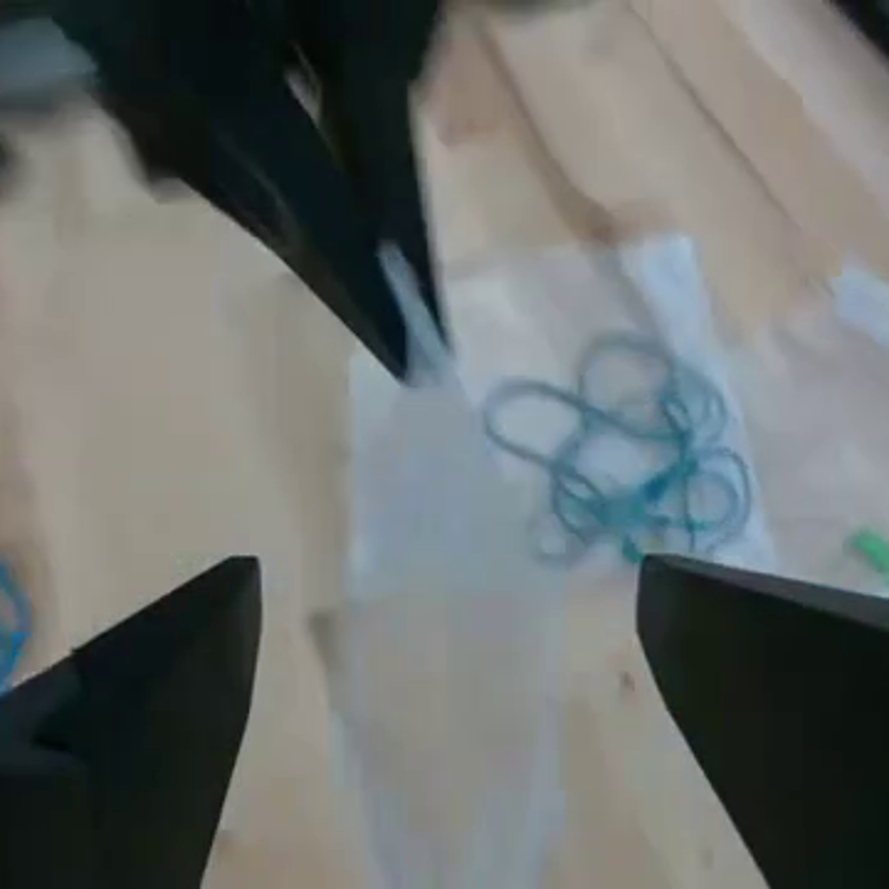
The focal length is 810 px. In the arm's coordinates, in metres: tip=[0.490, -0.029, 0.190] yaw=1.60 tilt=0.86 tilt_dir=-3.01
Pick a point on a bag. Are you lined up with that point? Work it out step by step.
Bag: at (428, 534)
Where the gripper would land, going straight down: (468, 762)
Gap right in the image: about -0.011 m
Gap up in the image: about 0.083 m
Image right, in the arm's axes = (cos(yaw), sin(yaw)) = (cos(1.60), sin(1.60)) = (-0.029, 1.000)
Image up, in the arm's axes = (-sin(yaw), cos(yaw)) = (-1.000, -0.029)
Move = gap right * image right + gap up * image up = -0.011 * (-0.029, 1.000) + 0.083 * (-1.000, -0.029) = (-0.083, -0.013) m
Target = tip + move = (0.490, -0.029) + (-0.083, -0.013) = (0.407, -0.042) m
Distance to move = sqrt((-0.083)^2 + (-0.013)^2) = 0.084 m
Lined up (within 0.02 m)? 0.084 >= 0.02, so no
